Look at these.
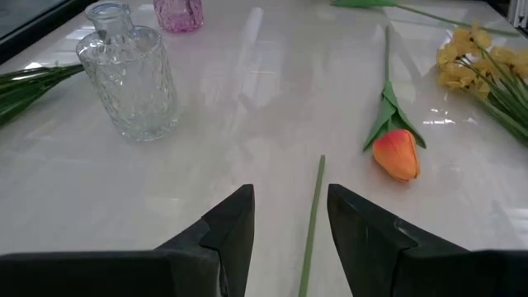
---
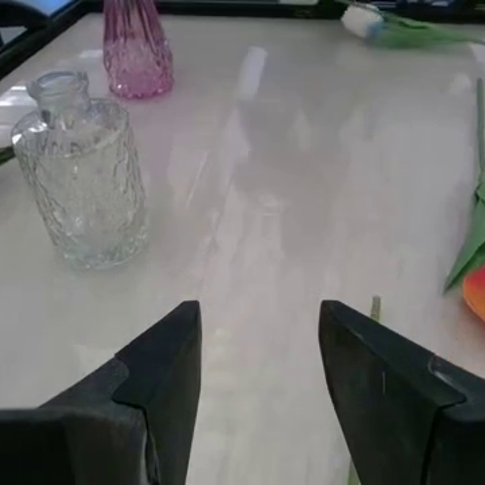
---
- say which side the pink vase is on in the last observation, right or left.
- Left.
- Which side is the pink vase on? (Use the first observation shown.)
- Left.
